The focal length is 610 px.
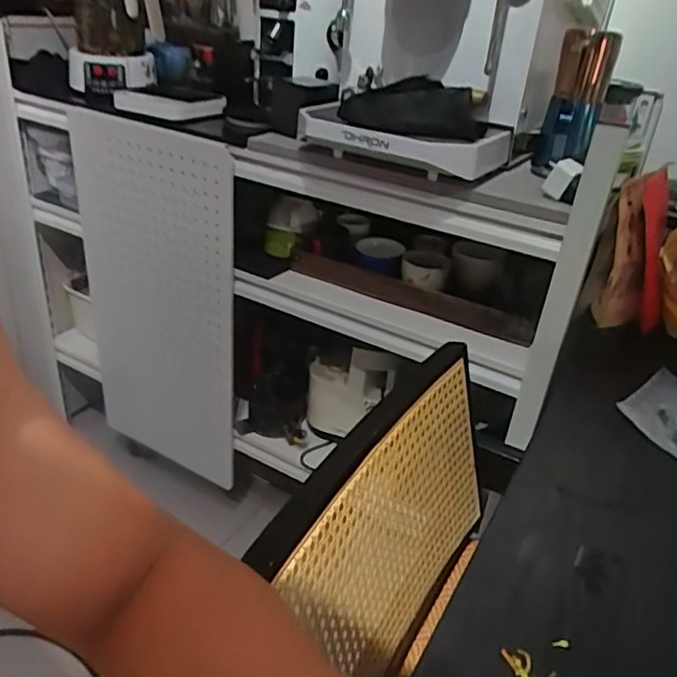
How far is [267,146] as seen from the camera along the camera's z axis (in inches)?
39.04

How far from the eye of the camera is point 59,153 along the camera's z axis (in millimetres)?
1279

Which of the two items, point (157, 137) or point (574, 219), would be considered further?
point (157, 137)

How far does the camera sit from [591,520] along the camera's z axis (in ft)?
1.88

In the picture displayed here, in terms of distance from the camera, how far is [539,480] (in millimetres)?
603

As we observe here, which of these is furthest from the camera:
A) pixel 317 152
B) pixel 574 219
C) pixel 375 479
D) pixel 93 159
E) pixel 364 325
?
pixel 93 159

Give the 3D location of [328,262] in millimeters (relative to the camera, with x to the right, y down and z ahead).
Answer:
(-18, -136, 1097)

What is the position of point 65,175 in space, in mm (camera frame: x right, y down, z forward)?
(-578, -345, 1302)

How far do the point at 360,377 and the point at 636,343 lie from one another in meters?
0.53

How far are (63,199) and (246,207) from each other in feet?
1.40

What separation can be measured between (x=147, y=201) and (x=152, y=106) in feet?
0.57

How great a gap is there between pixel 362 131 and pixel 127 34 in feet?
2.23

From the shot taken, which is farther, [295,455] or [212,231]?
[295,455]

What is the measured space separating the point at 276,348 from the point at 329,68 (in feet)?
1.88

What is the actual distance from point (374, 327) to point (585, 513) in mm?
516

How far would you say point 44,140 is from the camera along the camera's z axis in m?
1.28

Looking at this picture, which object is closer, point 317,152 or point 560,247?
point 560,247

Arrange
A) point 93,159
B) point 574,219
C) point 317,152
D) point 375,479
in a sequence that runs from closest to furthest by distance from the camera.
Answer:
point 375,479, point 574,219, point 317,152, point 93,159

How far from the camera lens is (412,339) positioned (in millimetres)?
997

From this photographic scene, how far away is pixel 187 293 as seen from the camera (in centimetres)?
120.7

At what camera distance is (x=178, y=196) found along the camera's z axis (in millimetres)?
1099

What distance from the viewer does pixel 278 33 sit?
43.49 inches

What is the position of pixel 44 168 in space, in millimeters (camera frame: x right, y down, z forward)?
(-636, -367, 1329)
